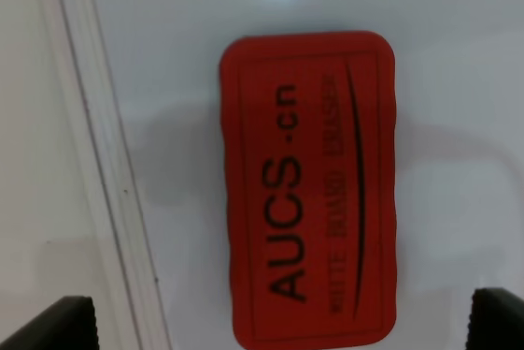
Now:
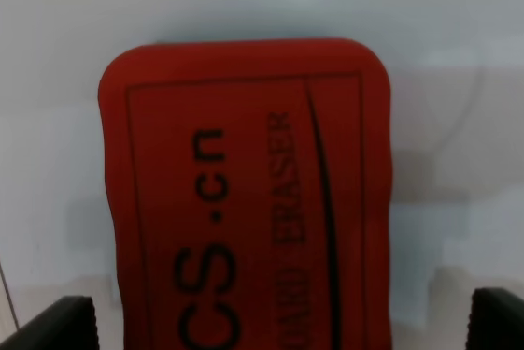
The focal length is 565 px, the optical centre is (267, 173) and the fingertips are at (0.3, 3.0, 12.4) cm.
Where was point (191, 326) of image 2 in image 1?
[271, 209]
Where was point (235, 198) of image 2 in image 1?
[301, 127]
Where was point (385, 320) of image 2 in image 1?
[392, 202]
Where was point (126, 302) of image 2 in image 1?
[230, 195]
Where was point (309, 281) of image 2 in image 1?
[345, 179]
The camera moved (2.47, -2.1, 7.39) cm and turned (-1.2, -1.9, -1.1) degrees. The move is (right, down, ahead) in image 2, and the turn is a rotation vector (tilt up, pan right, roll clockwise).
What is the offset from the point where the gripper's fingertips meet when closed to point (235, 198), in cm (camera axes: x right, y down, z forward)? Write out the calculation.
In image 1: (301, 127)
Lens distortion: small
With the camera's turn undone = (301, 127) rotated by (1.2, 1.9, 1.1) degrees = (321, 116)
Disparity in x = 321 - 235 = 86 px
Pixels from centre = 321 - 267 = 54 px
Depth = (focal length · move right - pixels from centre · move ahead) / disparity = (565 · 2.47 - 54 · 7.39) / 86 = (1395.55 - 399.06) / 86 = 996.49 / 86 = 11.6 cm
Right of the camera = (x - centre x) · depth / focal length = (235 - 267) · 11.6 / 565 = -0.7 cm
Down from the camera = (y - centre y) · depth / focal length = (198 - 173) · 11.6 / 565 = 0.5 cm
Offset = (right, down, depth) - fingertips = (-0.7, 0.5, 11.6) - (0.3, 3.0, 12.4) = (-1.0, -2.5, -0.8) cm
Between the fingers? no
